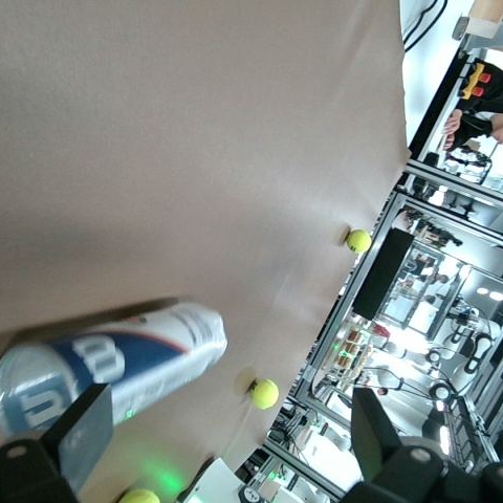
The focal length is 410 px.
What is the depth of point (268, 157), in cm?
47.9
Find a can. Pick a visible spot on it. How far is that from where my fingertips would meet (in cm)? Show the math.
Where the fingertips would meet: pixel (232, 409), depth ≈ 16.4 cm
Can: pixel (148, 353), depth ≈ 32.5 cm
Ahead = object depth - fingertip depth = 32.5 - 16.4 = 16.1 cm
Right of the fingertips ≈ -7.7 cm
Down from the fingertips ≈ 1.6 cm
Straight-line distance = sqrt(ahead^2 + right^2 + down^2) = sqrt(16.1^2 + (-7.7)^2 + 1.6^2) = 17.9 cm
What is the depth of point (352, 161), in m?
0.816
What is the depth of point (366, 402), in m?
0.135
